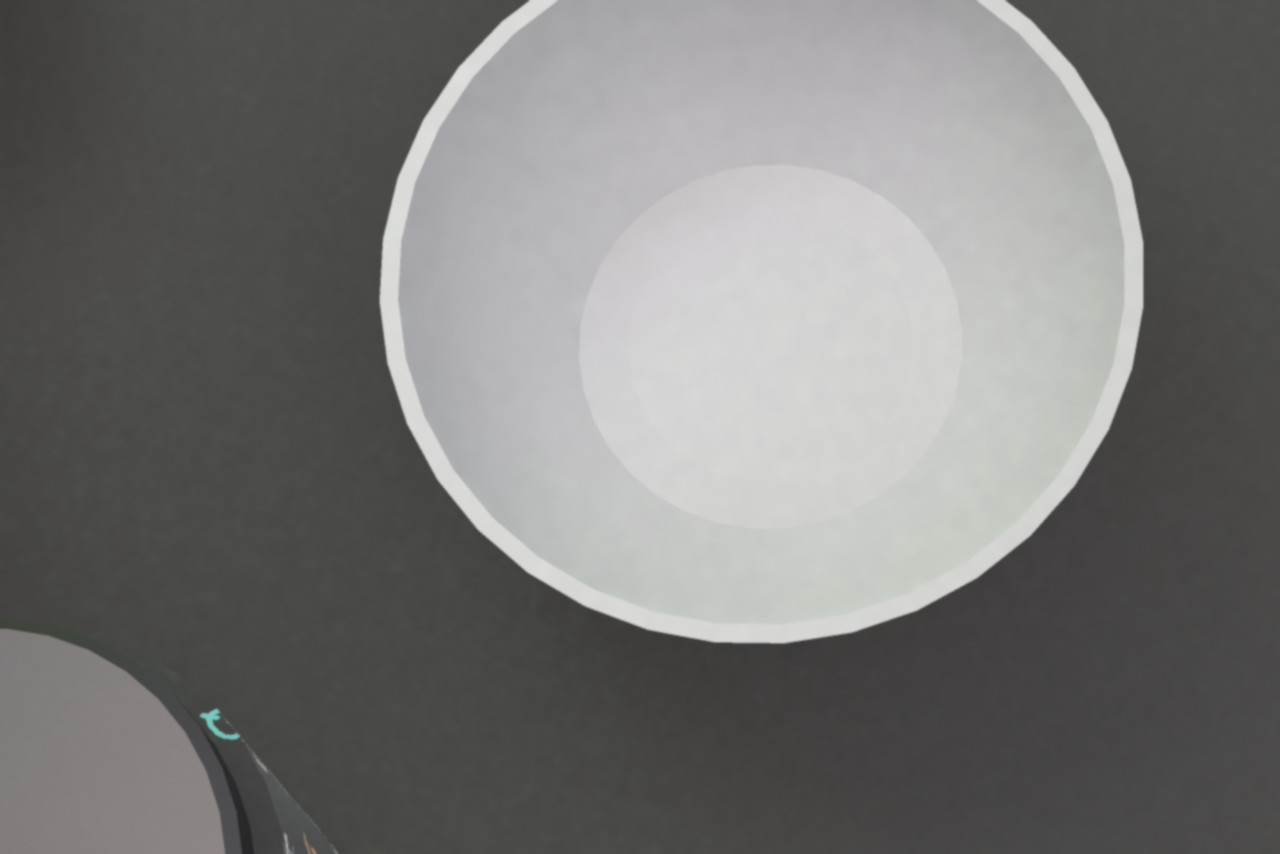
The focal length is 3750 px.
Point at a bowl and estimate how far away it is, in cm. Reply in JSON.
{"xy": [761, 301], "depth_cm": 65.3}
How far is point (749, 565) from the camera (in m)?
0.632
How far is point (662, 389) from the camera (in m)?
0.649
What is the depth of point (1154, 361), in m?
0.648
